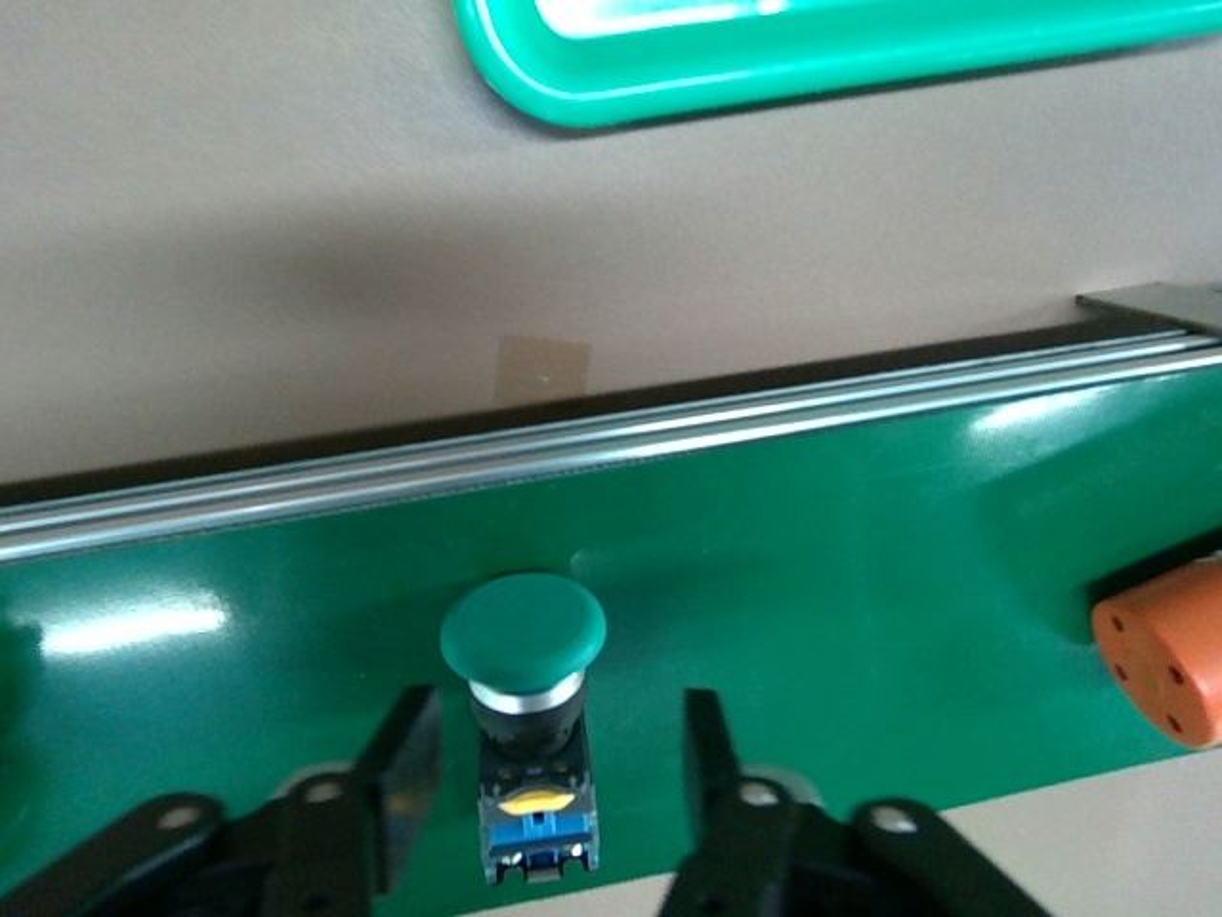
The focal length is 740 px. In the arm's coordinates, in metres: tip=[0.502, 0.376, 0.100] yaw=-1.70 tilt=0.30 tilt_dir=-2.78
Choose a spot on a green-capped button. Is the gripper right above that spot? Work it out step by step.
Green-capped button: at (520, 631)
Going straight down, the gripper lands at: (563, 702)
Offset right in the image ≈ -0.009 m
Offset up in the image ≈ 0.015 m
Image right, in the arm's axes = (cos(yaw), sin(yaw)) = (cos(-1.70), sin(-1.70)) = (-0.129, -0.992)
Image up, in the arm's axes = (-sin(yaw), cos(yaw)) = (0.992, -0.129)
Move = offset right × image right + offset up × image up = -0.009 × (-0.129, -0.992) + 0.015 × (0.992, -0.129) = (0.016, 0.007) m
Goal = tip + move = (0.502, 0.376) + (0.016, 0.007) = (0.518, 0.383) m
Distance to move = √(0.016² + 0.007²) = 0.017 m
Lined up (within 0.02 m)? 0.017 < 0.02, so yes
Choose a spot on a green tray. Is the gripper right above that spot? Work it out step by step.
Green tray: at (575, 62)
Going straight down, the gripper lands at: (563, 702)
Offset right in the image ≈ 0.015 m
Offset up in the image ≈ 0.142 m
Image right, in the arm's axes = (cos(yaw), sin(yaw)) = (cos(-1.70), sin(-1.70)) = (-0.129, -0.992)
Image up, in the arm's axes = (-sin(yaw), cos(yaw)) = (0.992, -0.129)
Move = offset right × image right + offset up × image up = 0.015 × (-0.129, -0.992) + 0.142 × (0.992, -0.129) = (0.139, -0.033) m
Goal = tip + move = (0.502, 0.376) + (0.139, -0.033) = (0.641, 0.343) m
Distance to move = √(0.139² + (-0.033)²) = 0.143 m
Lined up (within 0.02 m)? 0.143 ≥ 0.02, so no
